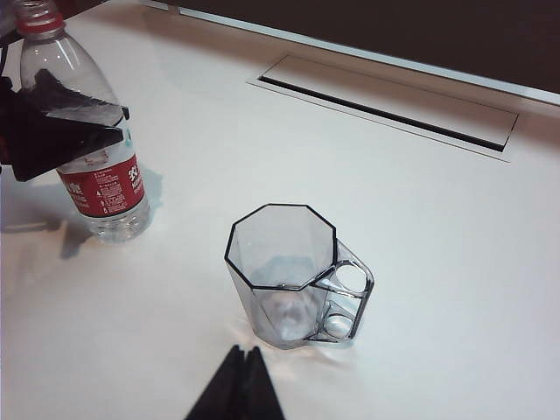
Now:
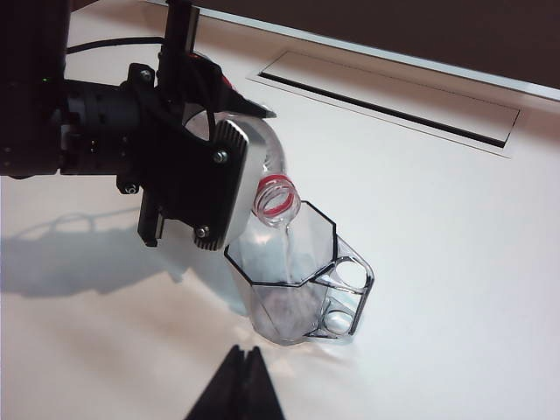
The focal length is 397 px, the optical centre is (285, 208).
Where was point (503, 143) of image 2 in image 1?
[502, 147]
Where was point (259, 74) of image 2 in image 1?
[259, 79]
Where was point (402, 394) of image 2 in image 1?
[402, 398]
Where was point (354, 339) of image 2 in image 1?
[354, 343]
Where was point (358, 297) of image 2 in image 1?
[358, 300]
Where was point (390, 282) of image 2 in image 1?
[390, 285]
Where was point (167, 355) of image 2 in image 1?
[167, 359]
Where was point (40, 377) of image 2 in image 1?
[40, 380]
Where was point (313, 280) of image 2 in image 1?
[313, 284]
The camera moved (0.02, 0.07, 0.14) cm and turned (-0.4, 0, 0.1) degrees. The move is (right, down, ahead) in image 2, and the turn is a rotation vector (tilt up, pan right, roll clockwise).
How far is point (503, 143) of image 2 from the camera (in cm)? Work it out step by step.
Match in image 1: (502, 147)
Lens distortion: small
Without the rotation = (502, 147) rotated by (0.4, 0, -0.1) degrees = (502, 144)
Disparity in x = 502 - 503 = -1 px, too small to triangulate
Depth by eye: about 50.3 cm
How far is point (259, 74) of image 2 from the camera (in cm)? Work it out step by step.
Match in image 1: (259, 79)
Lens distortion: small
Without the rotation = (259, 79) rotated by (0.4, 0, -0.1) degrees = (259, 76)
Disparity in y = 76 - 74 = 2 px, too small to triangulate
Depth by eye: about 64.0 cm
